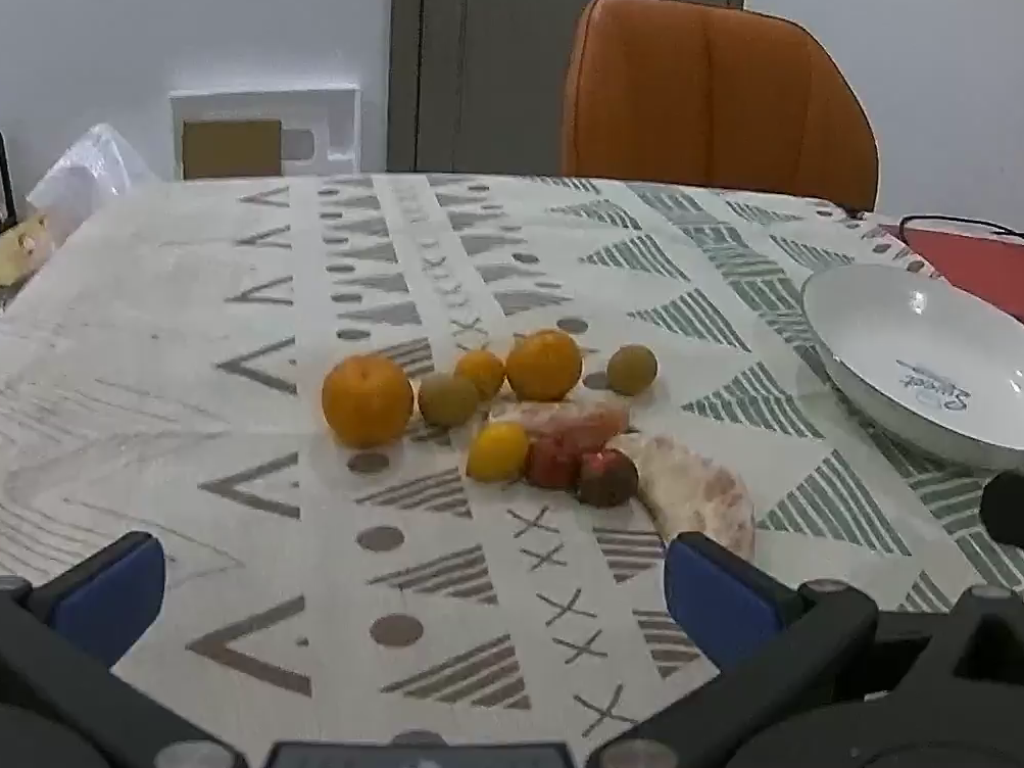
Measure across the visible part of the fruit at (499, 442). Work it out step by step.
Real size ≈ 2.7 cm
Edges: (492, 483), (504, 421)
Apparent size = sqrt((504 - 492)^2 + (483 - 421)^2) = 63 px
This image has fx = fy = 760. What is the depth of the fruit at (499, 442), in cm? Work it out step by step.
Depth = focal length * real size / apparent size = 760 * 2.7 / 63 = 32.6 cm
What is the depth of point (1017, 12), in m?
0.80
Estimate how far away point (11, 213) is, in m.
1.75
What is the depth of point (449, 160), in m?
1.83
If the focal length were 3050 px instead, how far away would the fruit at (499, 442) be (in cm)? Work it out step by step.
Depth = focal length * real size / apparent size = 3050 * 2.7 / 63 = 130.7 cm
